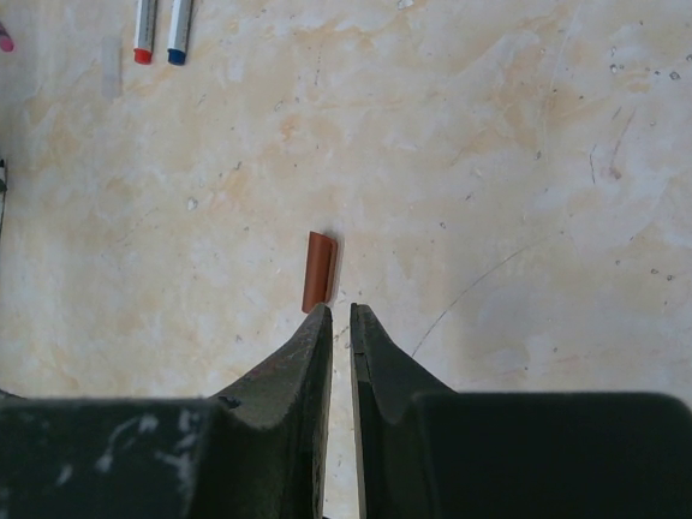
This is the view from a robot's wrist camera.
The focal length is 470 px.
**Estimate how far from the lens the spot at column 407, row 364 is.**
98 millimeters

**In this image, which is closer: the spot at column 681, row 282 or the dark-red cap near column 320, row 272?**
The spot at column 681, row 282

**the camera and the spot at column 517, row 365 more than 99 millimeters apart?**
Yes

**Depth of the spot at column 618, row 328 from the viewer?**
181 millimeters

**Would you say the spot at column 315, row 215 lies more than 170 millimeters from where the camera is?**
Yes

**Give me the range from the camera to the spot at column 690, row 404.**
170 millimeters

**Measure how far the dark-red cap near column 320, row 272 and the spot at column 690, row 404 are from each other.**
164 millimeters

